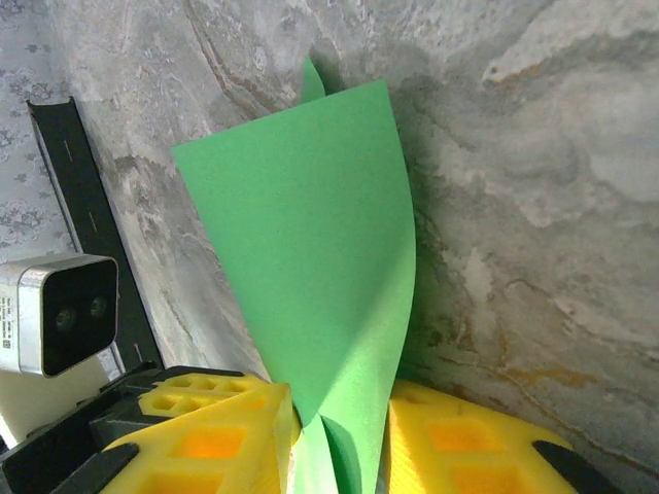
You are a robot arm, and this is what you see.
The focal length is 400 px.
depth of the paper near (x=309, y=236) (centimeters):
8
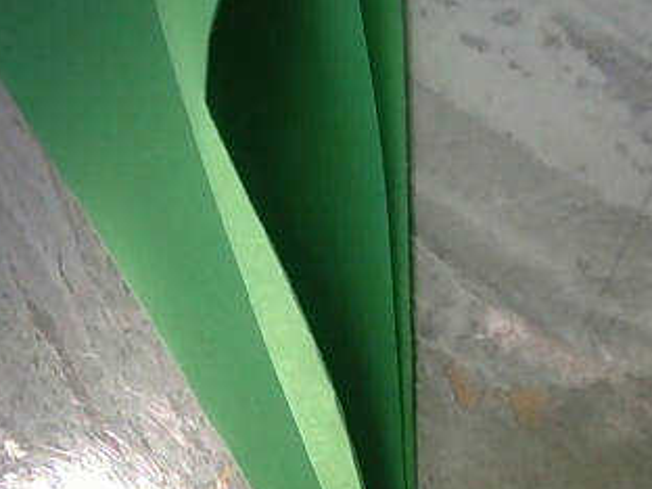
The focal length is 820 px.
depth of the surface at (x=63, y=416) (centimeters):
15
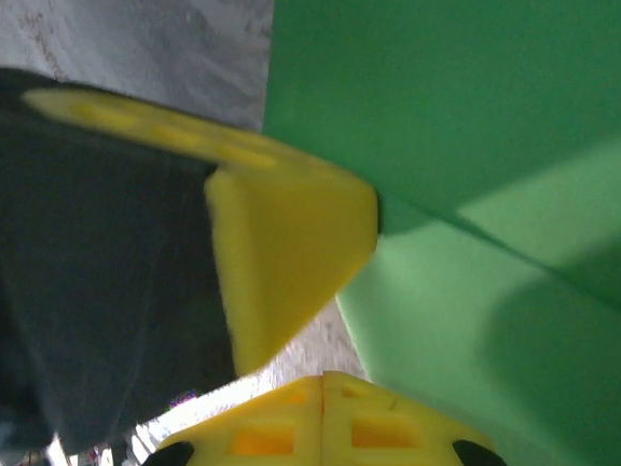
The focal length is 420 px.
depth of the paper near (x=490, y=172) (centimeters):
7
